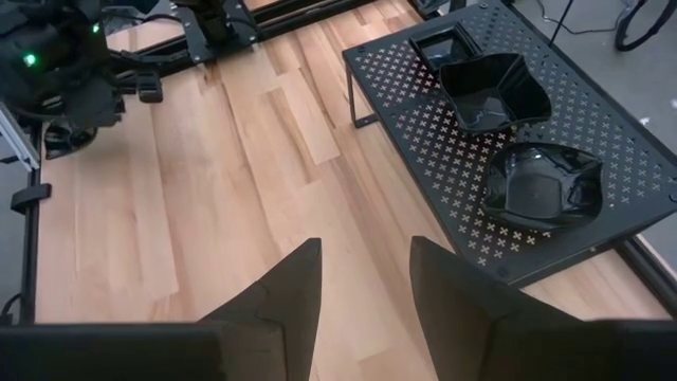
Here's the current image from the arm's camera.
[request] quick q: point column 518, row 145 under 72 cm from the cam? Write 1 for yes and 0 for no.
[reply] 1
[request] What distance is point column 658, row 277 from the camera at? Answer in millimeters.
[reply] 382 mm.
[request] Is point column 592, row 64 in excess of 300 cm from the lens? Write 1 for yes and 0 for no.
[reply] 0
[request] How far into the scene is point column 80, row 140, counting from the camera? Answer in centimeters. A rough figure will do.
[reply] 53 cm.
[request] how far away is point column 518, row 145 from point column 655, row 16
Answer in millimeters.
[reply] 2170 mm.
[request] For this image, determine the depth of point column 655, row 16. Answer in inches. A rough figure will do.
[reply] 67 in.
